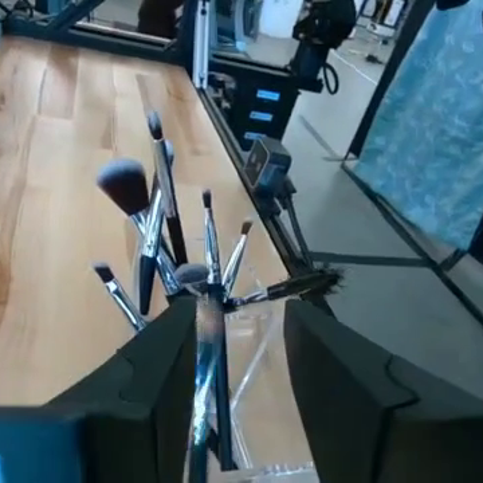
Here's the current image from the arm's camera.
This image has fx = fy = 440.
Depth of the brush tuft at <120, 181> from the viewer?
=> ~8.0 inches
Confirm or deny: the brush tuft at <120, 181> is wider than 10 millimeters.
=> yes
